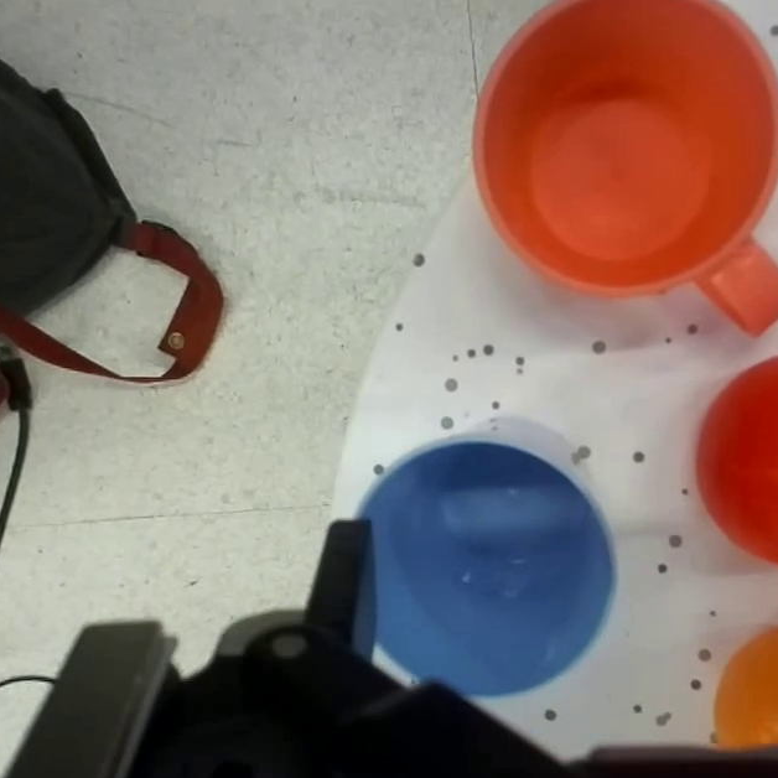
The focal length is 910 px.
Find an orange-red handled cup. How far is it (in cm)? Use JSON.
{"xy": [633, 100], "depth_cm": 20.4}
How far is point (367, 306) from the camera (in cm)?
78.4
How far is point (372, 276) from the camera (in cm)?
78.1
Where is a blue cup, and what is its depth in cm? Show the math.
Location: (489, 530)
Endpoints: (473, 432), (508, 693)
Size in pixels = √((508 − 473)² + (693 − 432)²) = 263 px
Real size ≈ 6.3 cm
Distance from the camera = focal length × real size / size in pixels = 910 × 6.3 / 263 = 21.8 cm
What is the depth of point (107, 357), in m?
0.821
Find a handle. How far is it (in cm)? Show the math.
Location: (748, 289)
Endpoints: (724, 313), (776, 261)
Size in pixels = √((776 − 724)² + (313 − 261)²) = 74 px
Real size ≈ 1.4 cm
Distance from the camera = focal length × real size / size in pixels = 910 × 1.4 / 74 = 17.2 cm
